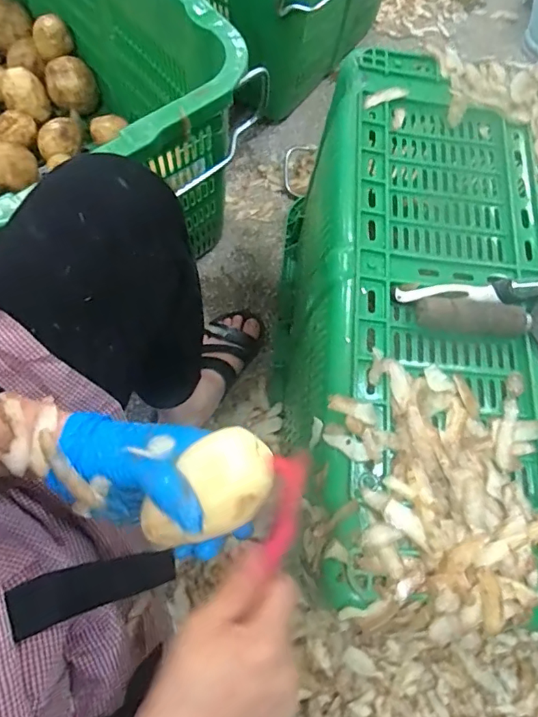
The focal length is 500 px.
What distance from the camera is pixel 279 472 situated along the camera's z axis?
0.314 m

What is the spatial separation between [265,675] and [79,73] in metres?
0.895

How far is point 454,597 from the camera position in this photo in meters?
0.358

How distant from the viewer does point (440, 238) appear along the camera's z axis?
470mm

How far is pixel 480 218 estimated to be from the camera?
1.568 feet

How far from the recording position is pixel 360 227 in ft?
1.521

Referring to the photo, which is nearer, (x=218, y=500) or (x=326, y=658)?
(x=218, y=500)

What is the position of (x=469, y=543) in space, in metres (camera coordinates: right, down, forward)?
(0.152, 0.138, 0.367)

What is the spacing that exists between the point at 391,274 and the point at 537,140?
0.788ft

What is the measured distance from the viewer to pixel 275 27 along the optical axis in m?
0.708

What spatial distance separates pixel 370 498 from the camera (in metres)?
0.381

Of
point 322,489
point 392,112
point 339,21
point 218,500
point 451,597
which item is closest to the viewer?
point 218,500

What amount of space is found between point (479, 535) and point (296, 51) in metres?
0.750

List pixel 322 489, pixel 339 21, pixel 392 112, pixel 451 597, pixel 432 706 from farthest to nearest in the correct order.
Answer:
pixel 339 21, pixel 432 706, pixel 392 112, pixel 322 489, pixel 451 597

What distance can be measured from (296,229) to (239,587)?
0.618m

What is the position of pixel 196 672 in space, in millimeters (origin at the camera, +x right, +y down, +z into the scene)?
(-39, 172, 289)

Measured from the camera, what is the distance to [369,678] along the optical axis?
0.632 m

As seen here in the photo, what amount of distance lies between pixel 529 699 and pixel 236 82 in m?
0.830

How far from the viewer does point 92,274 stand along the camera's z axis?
1.191 ft

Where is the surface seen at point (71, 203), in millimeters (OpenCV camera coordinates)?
(-136, -109, 356)

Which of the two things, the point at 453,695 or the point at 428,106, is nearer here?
the point at 428,106

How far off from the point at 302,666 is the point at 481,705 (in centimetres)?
23.4

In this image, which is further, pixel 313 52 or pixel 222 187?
pixel 313 52
